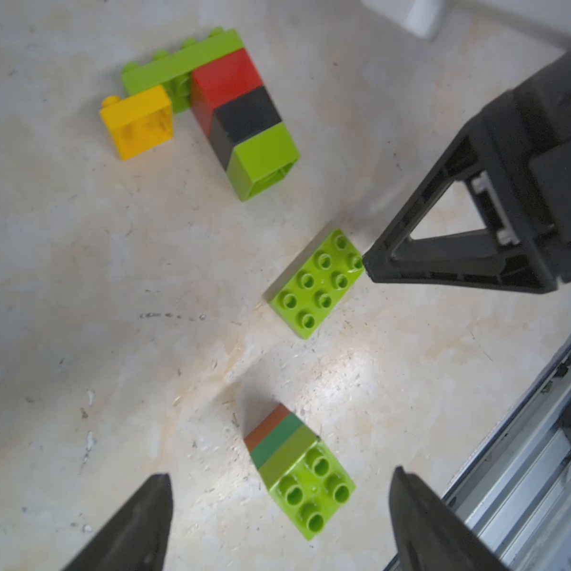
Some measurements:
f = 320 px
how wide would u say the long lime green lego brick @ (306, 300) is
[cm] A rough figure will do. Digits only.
3
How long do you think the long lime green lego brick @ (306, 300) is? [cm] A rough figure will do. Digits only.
6
